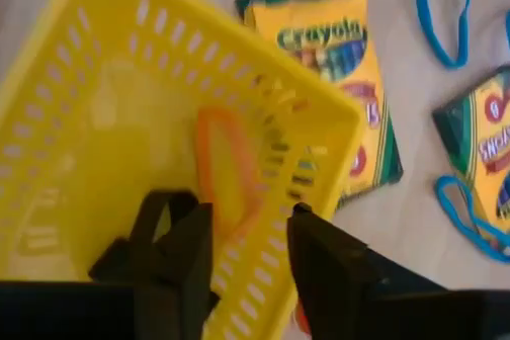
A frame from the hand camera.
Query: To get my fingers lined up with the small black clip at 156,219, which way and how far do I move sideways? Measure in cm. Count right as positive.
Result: -3.6
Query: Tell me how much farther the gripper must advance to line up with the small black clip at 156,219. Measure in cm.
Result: 2.4
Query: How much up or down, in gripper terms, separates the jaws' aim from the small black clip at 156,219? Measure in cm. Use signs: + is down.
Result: 1.5
